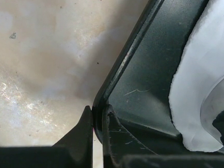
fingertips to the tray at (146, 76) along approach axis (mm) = 28
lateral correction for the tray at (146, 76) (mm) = right 34
